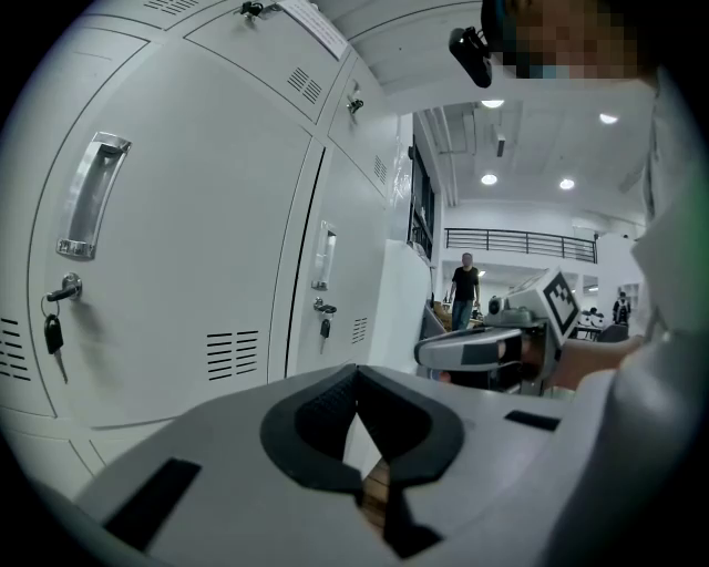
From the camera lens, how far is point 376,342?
18.30 inches

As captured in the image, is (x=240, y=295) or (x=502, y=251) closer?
(x=240, y=295)

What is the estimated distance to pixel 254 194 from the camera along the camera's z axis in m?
0.15

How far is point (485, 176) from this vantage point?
11.841 feet

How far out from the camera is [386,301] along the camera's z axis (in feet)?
1.52

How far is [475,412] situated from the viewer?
43mm

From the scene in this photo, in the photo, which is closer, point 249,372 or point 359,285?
point 249,372

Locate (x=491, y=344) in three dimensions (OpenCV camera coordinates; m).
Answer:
(0.124, 0.056, 0.120)

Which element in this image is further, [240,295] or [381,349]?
[381,349]

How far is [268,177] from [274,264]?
10.4 cm

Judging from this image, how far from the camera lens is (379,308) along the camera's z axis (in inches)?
18.46

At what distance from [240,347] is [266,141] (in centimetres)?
24.4

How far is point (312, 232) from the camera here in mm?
237

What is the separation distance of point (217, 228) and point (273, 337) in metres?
0.15

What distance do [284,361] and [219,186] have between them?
0.24 metres

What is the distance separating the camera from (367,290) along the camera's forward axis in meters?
0.41

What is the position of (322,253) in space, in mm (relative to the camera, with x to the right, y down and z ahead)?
(-49, -48, 262)
